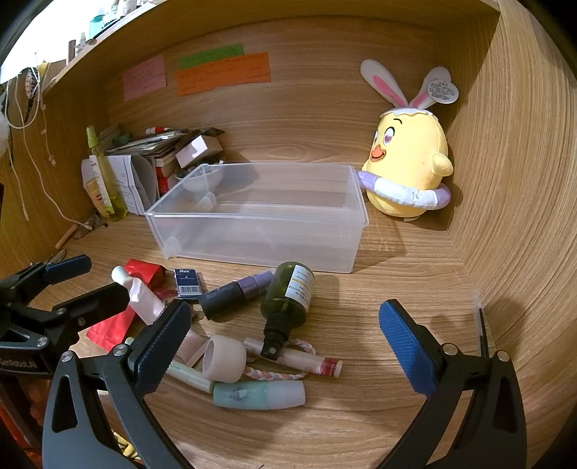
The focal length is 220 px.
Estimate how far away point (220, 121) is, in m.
0.41
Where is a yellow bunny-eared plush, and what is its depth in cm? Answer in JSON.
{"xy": [409, 153], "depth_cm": 24.9}
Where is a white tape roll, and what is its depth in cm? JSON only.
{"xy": [225, 355], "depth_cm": 14.4}
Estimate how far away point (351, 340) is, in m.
0.19
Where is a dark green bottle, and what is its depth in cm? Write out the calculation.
Location: (285, 305)
Edges: (261, 305), (306, 316)
Apparent size = √((306 - 261)² + (316 - 305)²) = 46 px
Actual size ≈ 4.0 cm
Distance from the camera = focal length × actual size / apparent size = 220 × 4.0 / 46 = 19.1 cm
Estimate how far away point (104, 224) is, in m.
0.37
